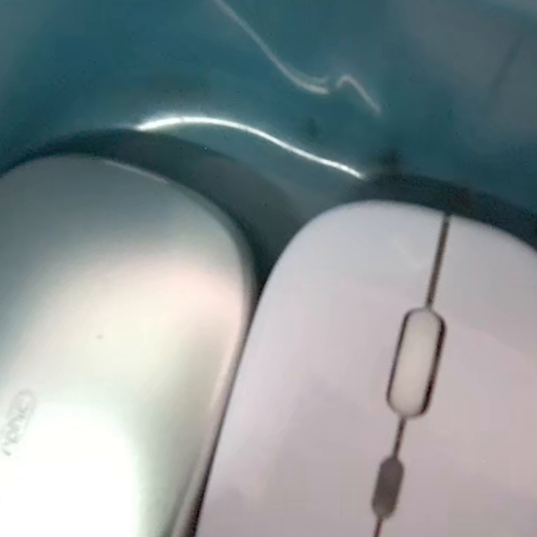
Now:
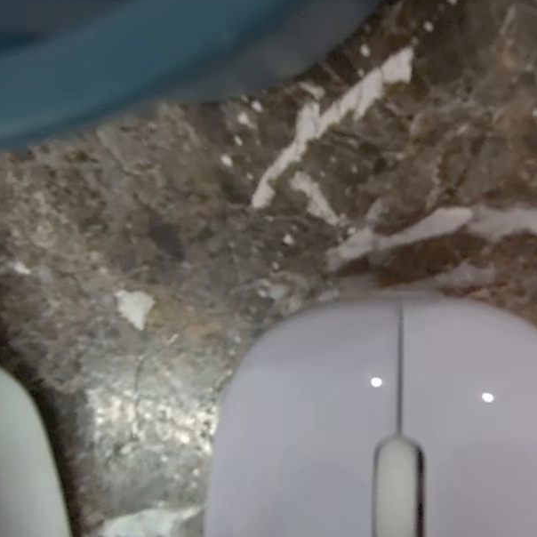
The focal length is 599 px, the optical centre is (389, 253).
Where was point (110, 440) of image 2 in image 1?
out of view
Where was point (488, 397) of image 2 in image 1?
moved
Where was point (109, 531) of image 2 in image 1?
out of view
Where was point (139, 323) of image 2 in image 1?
out of view
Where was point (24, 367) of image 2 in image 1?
out of view
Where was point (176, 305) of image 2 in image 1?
out of view
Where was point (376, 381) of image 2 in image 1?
moved
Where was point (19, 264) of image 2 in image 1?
out of view
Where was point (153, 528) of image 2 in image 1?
out of view
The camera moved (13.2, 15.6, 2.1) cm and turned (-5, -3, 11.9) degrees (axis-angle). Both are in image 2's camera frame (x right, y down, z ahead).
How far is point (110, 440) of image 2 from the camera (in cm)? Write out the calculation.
Same point in image 1: out of view, so can't triangulate
Depth ≈ 11.7 cm
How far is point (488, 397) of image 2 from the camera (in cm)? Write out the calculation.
Same point in image 1: it moved, so can't triangulate
Depth ≈ 8.2 cm
